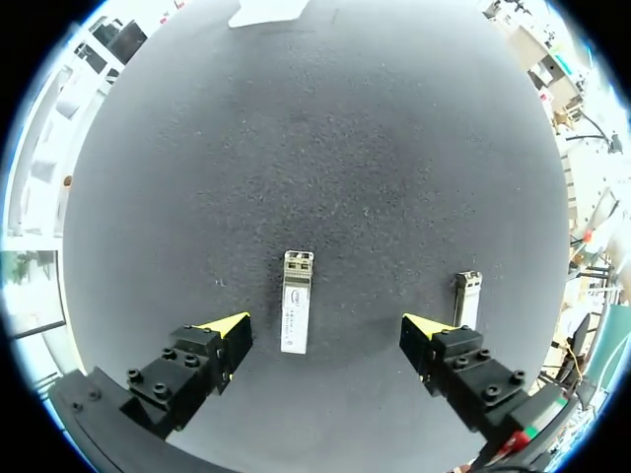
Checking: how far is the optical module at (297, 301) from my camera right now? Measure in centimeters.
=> about 9.9 cm
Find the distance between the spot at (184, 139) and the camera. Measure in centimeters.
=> about 10.6 cm
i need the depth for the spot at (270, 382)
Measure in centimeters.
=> about 10.1 cm
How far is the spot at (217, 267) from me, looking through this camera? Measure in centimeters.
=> about 10.3 cm
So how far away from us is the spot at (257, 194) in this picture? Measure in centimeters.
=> about 10.6 cm
